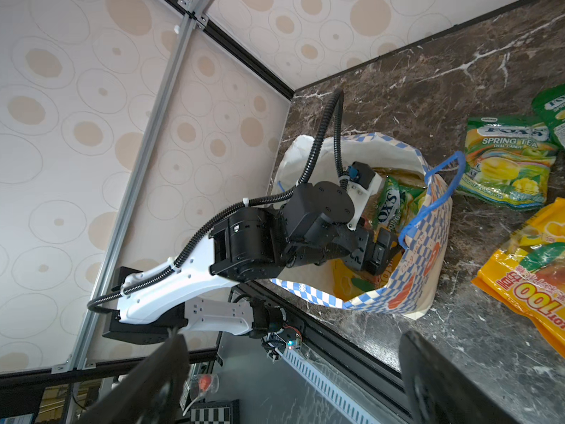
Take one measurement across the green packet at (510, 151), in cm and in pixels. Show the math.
Physical size ≈ 15.4 cm
Endpoints: (503, 204), (515, 116)
Apparent size = √((515 − 503)² + (204 − 116)²) = 89 px
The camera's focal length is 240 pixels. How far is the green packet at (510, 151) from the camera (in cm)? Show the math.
Distance from the camera = focal length × physical size / apparent size = 240 × 15.4 / 89 = 41.5 cm
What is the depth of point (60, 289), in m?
0.612
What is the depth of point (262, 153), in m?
0.978
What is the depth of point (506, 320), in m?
0.369
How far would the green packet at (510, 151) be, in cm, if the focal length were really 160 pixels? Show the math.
Distance from the camera = focal length × physical size / apparent size = 160 × 15.4 / 89 = 27.7 cm
